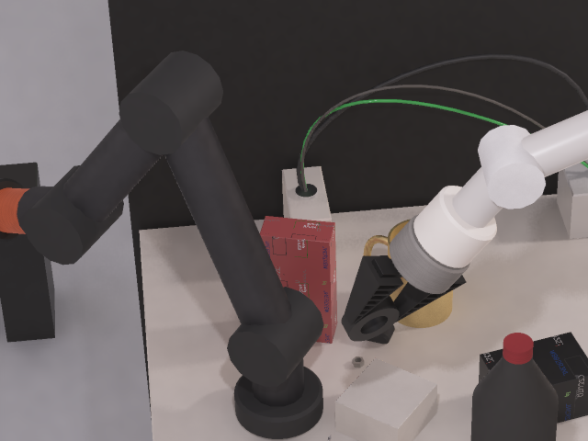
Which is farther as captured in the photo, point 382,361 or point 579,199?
point 579,199

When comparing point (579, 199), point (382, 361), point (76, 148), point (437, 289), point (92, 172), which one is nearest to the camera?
point (437, 289)

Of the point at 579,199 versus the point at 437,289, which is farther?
the point at 579,199

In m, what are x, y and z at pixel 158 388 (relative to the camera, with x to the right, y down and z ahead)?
(-0.163, 0.202, 2.465)

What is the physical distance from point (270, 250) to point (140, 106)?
334mm

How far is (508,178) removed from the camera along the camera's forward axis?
1.996m

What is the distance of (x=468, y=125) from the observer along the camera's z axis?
2.657 meters

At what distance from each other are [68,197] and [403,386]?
450 mm

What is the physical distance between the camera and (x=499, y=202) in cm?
201.4

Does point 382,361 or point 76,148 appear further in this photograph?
point 76,148

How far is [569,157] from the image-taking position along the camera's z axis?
2003 mm

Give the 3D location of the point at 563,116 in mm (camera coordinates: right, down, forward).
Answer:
(351, -136, 2663)

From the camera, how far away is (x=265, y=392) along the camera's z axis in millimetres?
2373

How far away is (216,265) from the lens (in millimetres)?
2292

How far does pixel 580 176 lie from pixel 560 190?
4.9cm

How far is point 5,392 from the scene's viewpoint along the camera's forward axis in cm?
378.6

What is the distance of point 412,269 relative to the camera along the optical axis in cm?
207.8

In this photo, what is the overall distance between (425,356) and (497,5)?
0.445 meters

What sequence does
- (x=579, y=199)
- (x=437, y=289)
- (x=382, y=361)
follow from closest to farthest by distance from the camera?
(x=437, y=289) → (x=382, y=361) → (x=579, y=199)

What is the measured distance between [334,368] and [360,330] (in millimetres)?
326

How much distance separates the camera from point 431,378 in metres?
2.462

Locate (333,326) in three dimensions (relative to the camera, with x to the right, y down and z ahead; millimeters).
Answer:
(48, 130, 2510)

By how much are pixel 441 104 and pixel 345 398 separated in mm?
460
